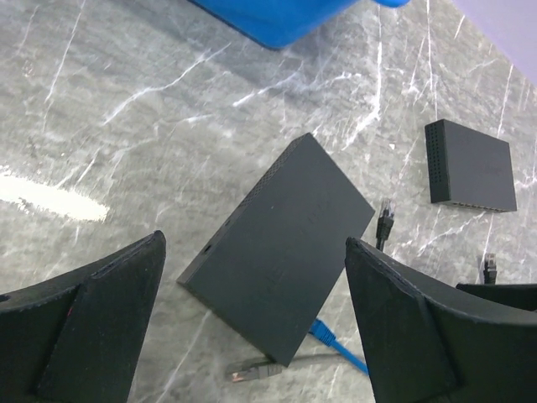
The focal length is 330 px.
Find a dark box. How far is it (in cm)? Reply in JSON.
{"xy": [267, 272], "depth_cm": 23.9}
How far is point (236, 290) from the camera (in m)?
0.225
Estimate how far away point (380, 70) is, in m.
0.381
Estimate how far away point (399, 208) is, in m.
0.362
